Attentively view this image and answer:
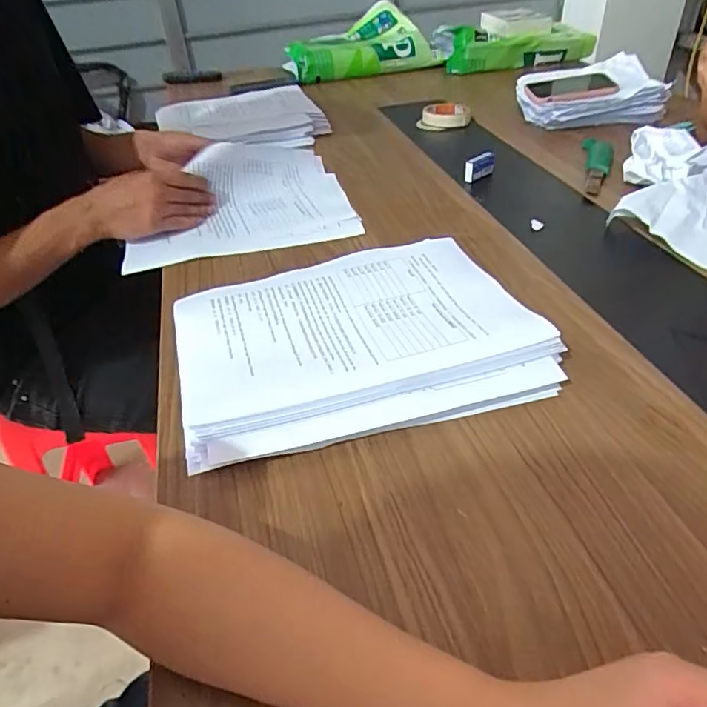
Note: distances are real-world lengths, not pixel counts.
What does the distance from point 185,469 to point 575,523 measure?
0.920ft

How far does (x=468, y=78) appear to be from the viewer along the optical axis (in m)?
1.24

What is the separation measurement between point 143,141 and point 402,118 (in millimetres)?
488

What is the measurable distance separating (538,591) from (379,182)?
64.4 centimetres

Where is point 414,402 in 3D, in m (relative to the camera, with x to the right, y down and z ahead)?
(0.049, 0.040, 0.434)

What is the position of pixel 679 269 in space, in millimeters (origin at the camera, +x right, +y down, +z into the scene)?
(355, -91, 585)

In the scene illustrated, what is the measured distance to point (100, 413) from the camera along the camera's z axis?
0.78 m

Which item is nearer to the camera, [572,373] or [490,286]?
[572,373]

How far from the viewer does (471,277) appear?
1.790ft

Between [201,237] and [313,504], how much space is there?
0.46m

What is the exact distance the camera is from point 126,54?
5.981ft

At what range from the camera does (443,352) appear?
1.482ft

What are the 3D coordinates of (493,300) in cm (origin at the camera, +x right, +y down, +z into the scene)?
(13.1, -5.0, 50.7)

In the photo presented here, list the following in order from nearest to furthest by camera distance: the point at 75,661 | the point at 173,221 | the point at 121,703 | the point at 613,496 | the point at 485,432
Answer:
the point at 613,496 → the point at 485,432 → the point at 121,703 → the point at 173,221 → the point at 75,661

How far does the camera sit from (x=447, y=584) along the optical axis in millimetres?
332

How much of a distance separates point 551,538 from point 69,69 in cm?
97.0

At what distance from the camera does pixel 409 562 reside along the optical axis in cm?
34.3

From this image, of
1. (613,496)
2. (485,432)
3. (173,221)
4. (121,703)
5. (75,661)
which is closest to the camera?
(613,496)

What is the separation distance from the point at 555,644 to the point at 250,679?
16.9cm

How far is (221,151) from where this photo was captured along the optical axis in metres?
0.77

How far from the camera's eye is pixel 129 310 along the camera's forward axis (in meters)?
0.73

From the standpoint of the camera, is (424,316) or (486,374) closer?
(486,374)
